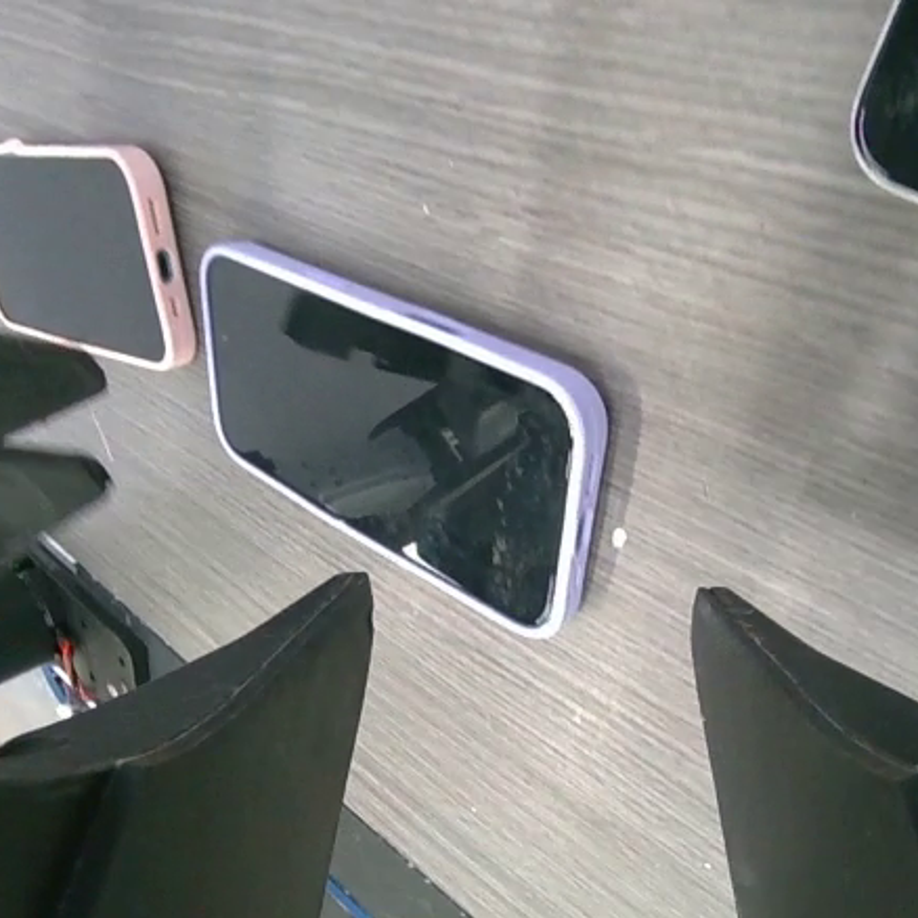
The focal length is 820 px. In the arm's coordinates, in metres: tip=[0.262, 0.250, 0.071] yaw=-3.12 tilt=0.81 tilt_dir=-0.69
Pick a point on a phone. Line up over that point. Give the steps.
Phone: pixel (426, 434)
Going straight down, the gripper lands at: (680, 511)
Offset right in the image ≈ -0.070 m
Offset up in the image ≈ 0.008 m
Image right, in the arm's axes = (cos(yaw), sin(yaw)) = (cos(-3.12), sin(-3.12)) = (-1.000, -0.022)
Image up, in the arm's axes = (-sin(yaw), cos(yaw)) = (0.022, -1.000)
Move = offset right × image right + offset up × image up = -0.070 × (-1.000, -0.022) + 0.008 × (0.022, -1.000) = (0.070, -0.006) m
Target = tip + move = (0.262, 0.250) + (0.070, -0.006) = (0.332, 0.244) m
Length of the move = √(0.070² + (-0.006)²) = 0.070 m
Lined up already (within 0.02 m)? 0.070 ≥ 0.02, so no
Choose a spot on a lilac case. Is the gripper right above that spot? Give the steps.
Lilac case: pixel (556, 378)
Going straight down, the gripper lands at: (680, 511)
Offset right in the image ≈ -0.028 m
Offset up in the image ≈ 0.029 m
Image right, in the arm's axes = (cos(yaw), sin(yaw)) = (cos(-3.12), sin(-3.12)) = (-1.000, -0.022)
Image up, in the arm's axes = (-sin(yaw), cos(yaw)) = (0.022, -1.000)
Move = offset right × image right + offset up × image up = -0.028 × (-1.000, -0.022) + 0.029 × (0.022, -1.000) = (0.029, -0.028) m
Target = tip + move = (0.262, 0.250) + (0.029, -0.028) = (0.291, 0.222) m
Length of the move = √(0.029² + (-0.028)²) = 0.040 m
Lined up (within 0.02 m)? 0.040 ≥ 0.02, so no
